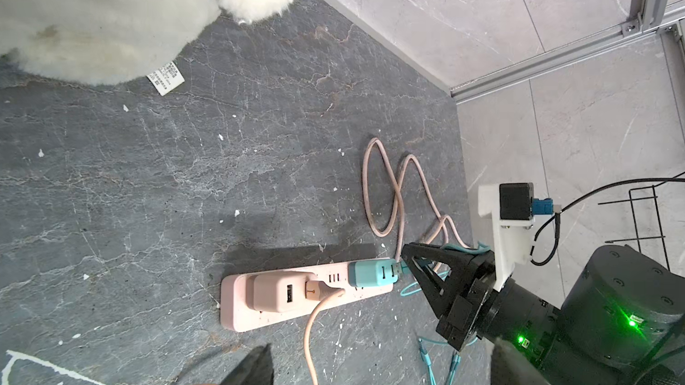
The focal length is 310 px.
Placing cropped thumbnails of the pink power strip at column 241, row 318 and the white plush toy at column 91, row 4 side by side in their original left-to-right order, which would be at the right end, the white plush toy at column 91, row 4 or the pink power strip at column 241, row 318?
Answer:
the pink power strip
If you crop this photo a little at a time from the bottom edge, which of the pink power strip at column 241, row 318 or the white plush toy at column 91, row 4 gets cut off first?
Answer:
the pink power strip
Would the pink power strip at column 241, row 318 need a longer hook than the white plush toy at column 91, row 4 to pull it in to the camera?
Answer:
yes
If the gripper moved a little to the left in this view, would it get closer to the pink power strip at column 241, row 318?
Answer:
yes
